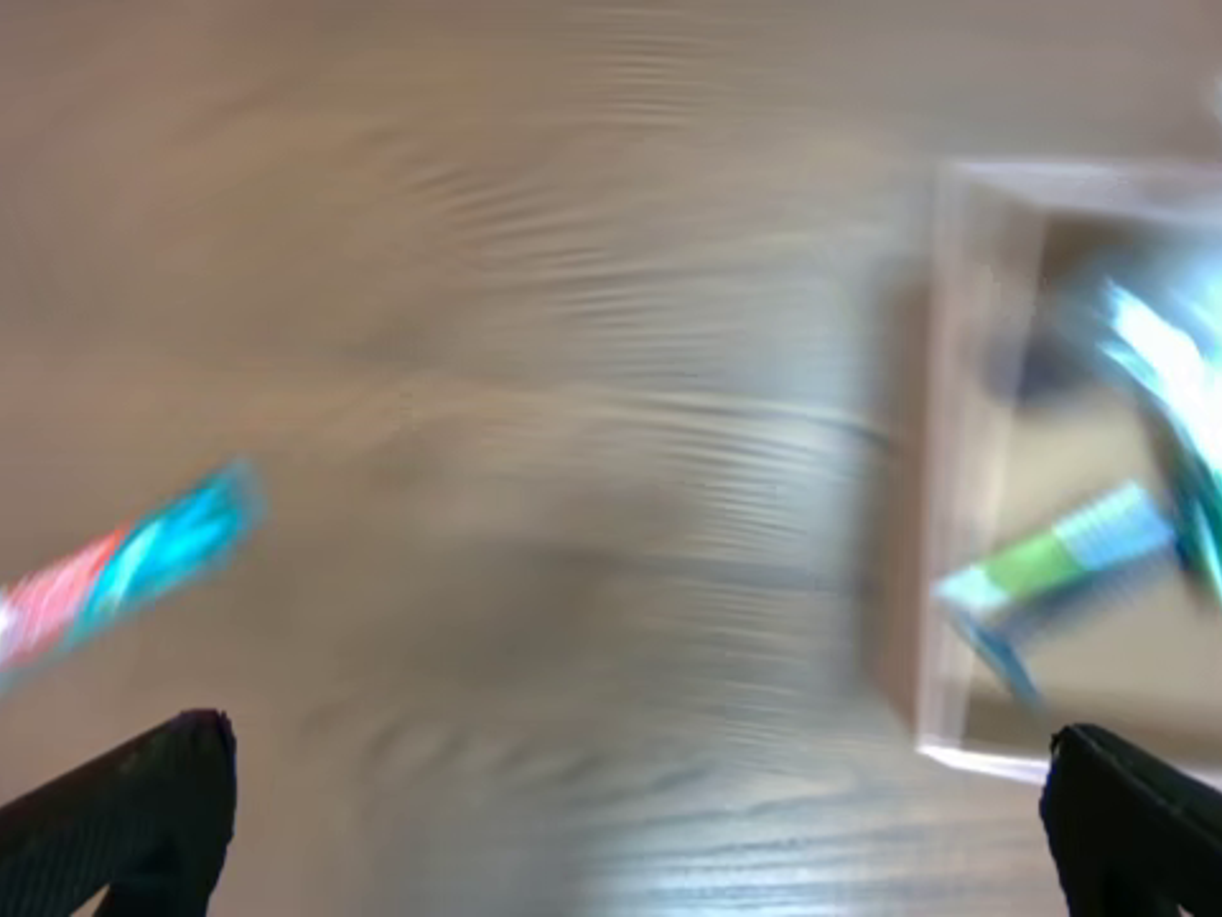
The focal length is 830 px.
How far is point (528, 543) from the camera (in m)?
0.375
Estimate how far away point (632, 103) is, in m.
0.379
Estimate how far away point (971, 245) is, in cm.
36.5
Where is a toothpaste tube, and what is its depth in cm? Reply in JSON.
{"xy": [70, 599], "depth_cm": 39.1}
